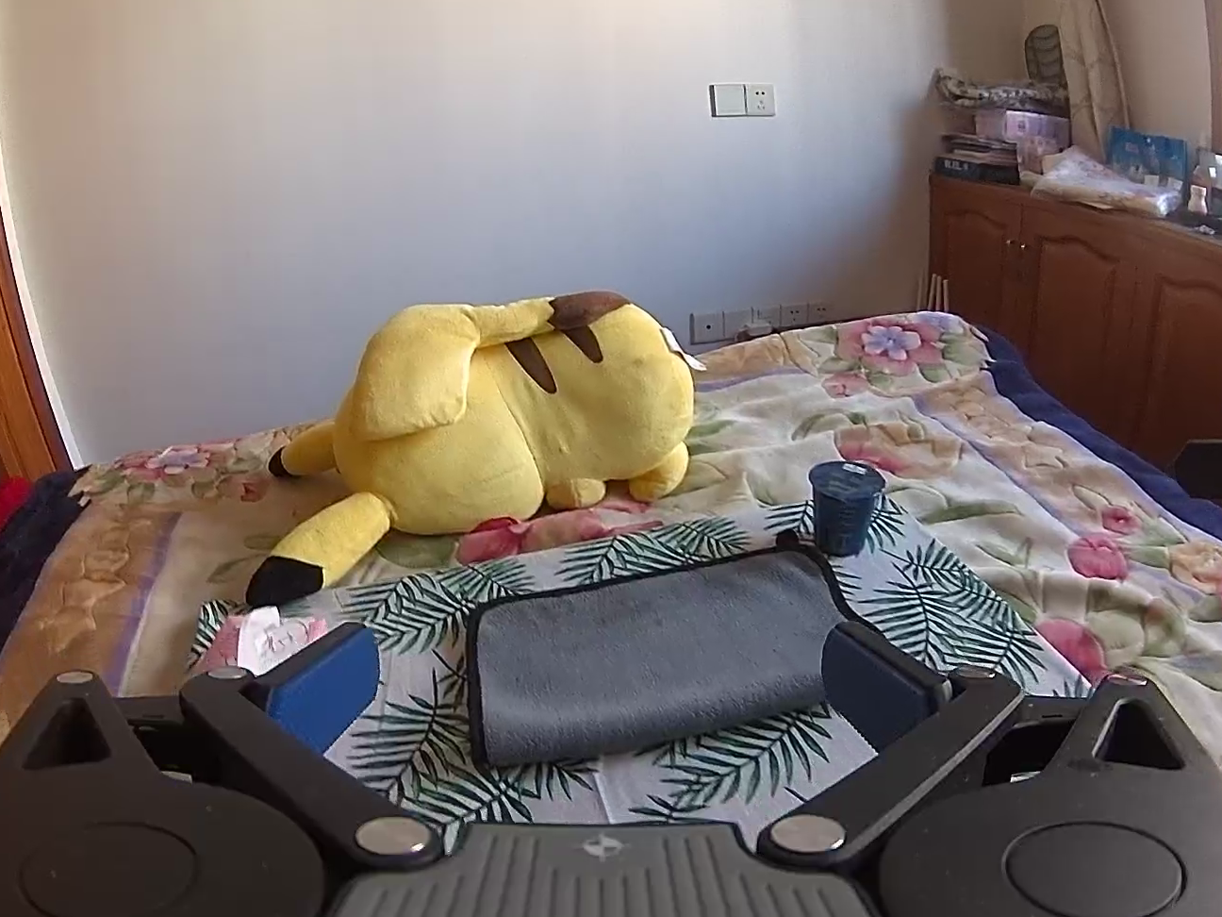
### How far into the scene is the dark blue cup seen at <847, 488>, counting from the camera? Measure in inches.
22.3 inches or so.

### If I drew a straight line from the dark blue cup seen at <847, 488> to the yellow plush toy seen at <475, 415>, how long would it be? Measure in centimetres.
Around 34.6 centimetres, point to point.

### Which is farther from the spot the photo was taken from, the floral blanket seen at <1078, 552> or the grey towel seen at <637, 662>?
The floral blanket is further away.

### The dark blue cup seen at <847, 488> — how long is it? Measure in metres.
About 0.082 metres, I think.

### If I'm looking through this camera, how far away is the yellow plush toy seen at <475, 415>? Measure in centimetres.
Close to 66.0 centimetres.

